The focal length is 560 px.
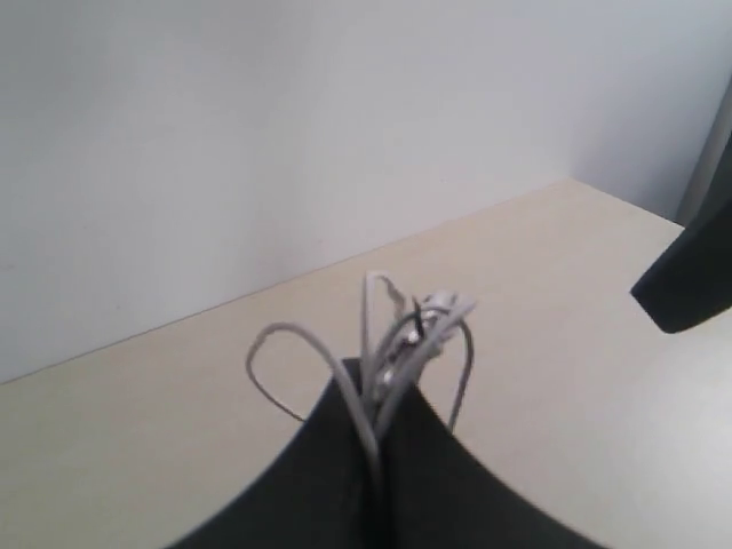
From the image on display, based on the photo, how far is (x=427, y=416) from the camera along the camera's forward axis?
0.296 feet

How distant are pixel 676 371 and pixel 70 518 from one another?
600 mm

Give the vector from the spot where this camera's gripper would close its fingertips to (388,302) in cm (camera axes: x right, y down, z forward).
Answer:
(2.9, 3.5, 58.4)

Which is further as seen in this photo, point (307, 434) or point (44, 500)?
point (44, 500)

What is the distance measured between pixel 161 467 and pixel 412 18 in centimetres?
52.2

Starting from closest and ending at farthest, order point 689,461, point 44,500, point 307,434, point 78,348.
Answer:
point 307,434
point 44,500
point 689,461
point 78,348

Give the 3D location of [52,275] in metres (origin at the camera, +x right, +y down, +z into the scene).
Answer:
(-0.292, 0.024, 0.533)

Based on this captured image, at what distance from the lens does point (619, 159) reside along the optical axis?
43.76 inches

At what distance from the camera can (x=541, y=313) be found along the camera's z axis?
694mm

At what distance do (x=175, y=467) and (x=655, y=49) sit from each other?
0.98 meters

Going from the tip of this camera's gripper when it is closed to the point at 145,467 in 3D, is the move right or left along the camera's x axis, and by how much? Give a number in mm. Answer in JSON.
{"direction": "left", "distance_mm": 188}

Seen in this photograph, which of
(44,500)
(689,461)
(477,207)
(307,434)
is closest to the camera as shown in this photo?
(307,434)

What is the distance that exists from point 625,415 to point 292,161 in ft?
1.43

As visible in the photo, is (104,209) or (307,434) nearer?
(307,434)

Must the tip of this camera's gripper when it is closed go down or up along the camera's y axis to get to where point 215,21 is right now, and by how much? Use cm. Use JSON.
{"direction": "up", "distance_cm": 23.5}

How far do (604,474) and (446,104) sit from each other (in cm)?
46.6

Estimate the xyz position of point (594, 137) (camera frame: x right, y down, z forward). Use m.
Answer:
(0.410, -0.198, 1.008)

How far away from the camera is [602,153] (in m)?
1.06

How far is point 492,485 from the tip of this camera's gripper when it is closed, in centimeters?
5.0

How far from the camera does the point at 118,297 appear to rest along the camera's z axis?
1.932 feet

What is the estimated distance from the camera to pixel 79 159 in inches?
19.54

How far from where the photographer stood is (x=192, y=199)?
584 mm

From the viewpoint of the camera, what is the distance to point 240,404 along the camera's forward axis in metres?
0.55

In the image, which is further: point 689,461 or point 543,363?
point 543,363

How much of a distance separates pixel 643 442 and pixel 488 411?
142mm

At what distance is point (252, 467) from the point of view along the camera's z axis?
0.49 metres

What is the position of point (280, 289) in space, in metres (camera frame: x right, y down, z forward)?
(-0.105, 0.052, 0.713)
